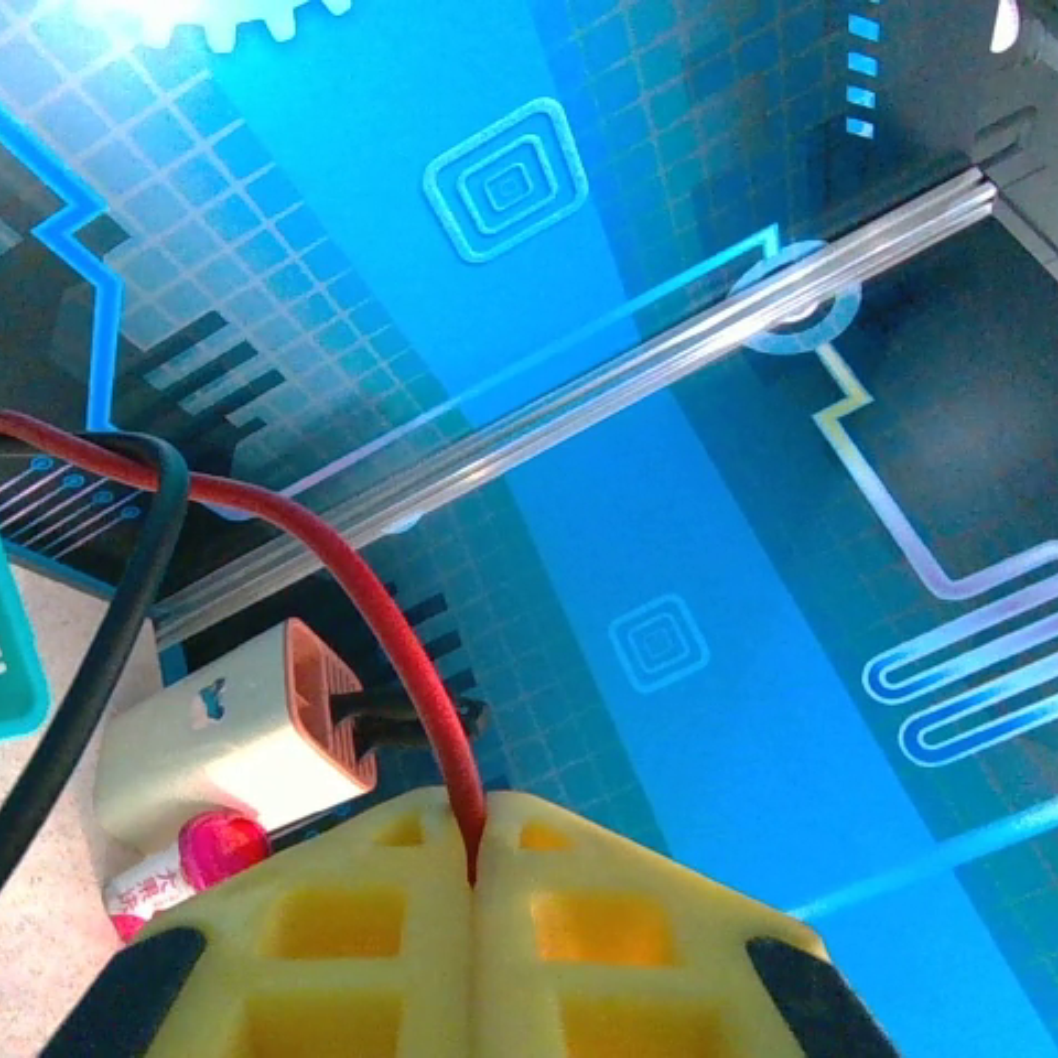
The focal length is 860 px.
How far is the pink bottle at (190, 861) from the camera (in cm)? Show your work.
True size ≈ 12.9 cm
Edges: (108, 912), (255, 822)
Size in the image = √((255 - 108)² + (912 - 822)²) = 172 px
Depth = focal length · true size / size in the image = 860 · 12.9 / 172 = 64.5 cm
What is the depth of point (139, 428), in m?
0.730
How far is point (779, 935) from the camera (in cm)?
6.3
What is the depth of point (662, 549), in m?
0.809
